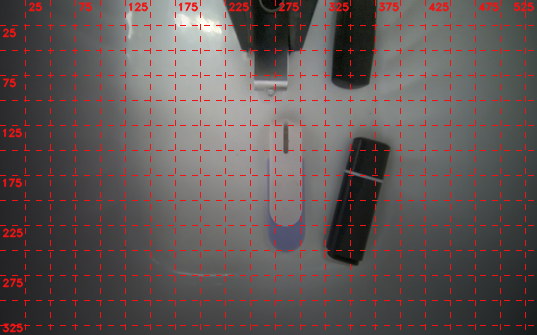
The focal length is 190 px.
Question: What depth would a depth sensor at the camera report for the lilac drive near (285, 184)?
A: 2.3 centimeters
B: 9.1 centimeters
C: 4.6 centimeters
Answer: B

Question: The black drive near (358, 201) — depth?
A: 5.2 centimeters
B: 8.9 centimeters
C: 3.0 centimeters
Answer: B

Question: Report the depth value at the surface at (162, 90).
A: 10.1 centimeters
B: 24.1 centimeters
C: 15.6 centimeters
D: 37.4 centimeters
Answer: A

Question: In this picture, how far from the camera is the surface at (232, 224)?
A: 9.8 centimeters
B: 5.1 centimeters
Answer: A

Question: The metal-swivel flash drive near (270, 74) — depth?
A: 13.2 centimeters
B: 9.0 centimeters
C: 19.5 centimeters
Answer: B

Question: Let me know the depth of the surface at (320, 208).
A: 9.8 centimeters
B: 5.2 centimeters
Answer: A

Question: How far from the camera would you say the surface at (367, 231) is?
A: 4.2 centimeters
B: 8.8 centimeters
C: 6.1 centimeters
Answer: B

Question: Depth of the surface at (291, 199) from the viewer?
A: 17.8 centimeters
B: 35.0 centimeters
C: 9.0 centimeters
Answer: C

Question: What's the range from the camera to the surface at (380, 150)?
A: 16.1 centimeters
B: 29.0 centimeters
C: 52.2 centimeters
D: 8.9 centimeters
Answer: D

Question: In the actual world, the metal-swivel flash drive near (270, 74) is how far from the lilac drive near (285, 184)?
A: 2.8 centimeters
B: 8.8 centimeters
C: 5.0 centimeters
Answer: C

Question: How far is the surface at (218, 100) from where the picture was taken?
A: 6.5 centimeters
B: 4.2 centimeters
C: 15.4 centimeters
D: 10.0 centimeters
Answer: D

